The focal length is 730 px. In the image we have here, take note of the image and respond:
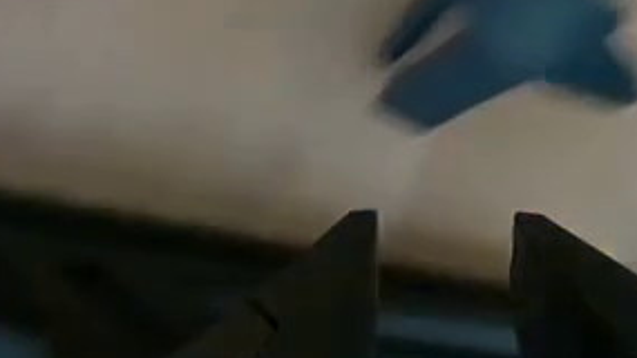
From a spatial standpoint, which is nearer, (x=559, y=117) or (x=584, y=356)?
(x=584, y=356)

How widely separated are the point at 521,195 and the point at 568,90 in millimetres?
29

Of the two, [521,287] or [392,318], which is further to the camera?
[392,318]

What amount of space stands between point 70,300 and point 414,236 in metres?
0.08

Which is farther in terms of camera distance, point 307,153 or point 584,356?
point 307,153

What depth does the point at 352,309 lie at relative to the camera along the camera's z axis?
76 mm

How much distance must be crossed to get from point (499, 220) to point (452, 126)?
0.100 feet

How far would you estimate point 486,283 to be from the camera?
0.606ft

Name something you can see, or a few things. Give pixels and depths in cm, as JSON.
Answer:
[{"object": "small dark staple remover", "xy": [512, 10], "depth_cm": 14.8}]

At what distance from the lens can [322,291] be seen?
7.8 centimetres

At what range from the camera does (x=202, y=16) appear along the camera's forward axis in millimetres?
141

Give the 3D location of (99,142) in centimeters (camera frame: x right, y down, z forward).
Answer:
(-4.4, -0.8, 15.1)

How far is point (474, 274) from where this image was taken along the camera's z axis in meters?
0.18

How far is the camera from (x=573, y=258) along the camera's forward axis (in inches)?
3.41

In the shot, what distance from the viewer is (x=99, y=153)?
15.2 cm

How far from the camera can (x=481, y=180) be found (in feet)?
0.56

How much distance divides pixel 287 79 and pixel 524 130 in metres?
0.06

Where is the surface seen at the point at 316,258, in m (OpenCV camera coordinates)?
(0.000, 0.009, 0.088)
